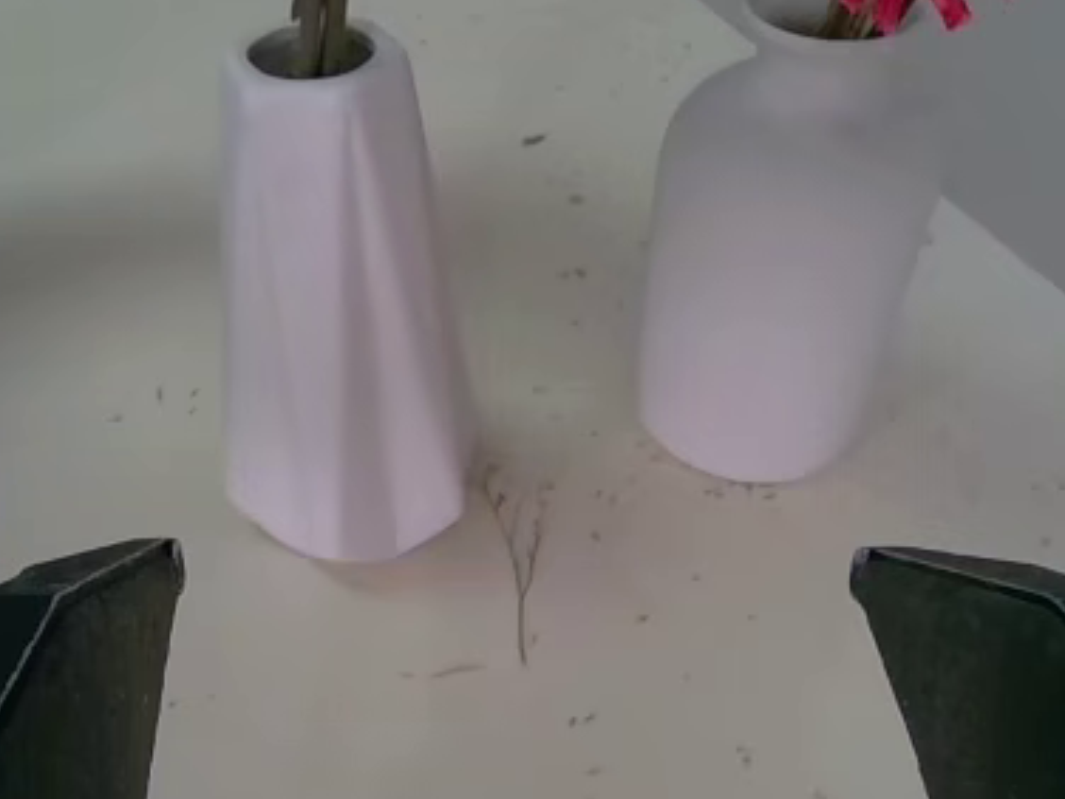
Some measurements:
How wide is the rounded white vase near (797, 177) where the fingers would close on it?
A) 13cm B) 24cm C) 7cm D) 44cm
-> C
